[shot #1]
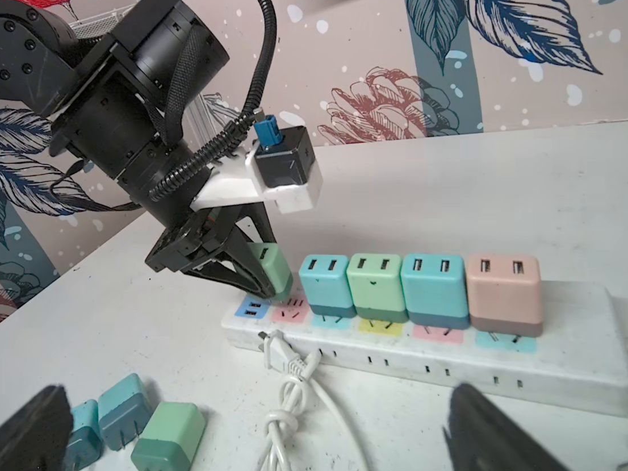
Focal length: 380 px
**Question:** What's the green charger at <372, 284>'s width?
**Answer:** 40mm.

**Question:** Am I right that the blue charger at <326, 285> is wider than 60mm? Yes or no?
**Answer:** No.

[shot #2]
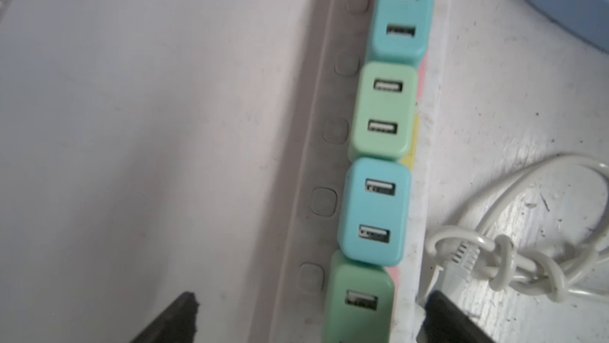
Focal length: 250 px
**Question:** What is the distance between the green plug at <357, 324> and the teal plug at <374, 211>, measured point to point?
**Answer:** 41mm.

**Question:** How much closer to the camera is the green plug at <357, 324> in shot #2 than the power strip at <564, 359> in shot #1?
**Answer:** 133mm.

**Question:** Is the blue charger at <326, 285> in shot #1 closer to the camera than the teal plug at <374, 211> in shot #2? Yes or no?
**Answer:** No.

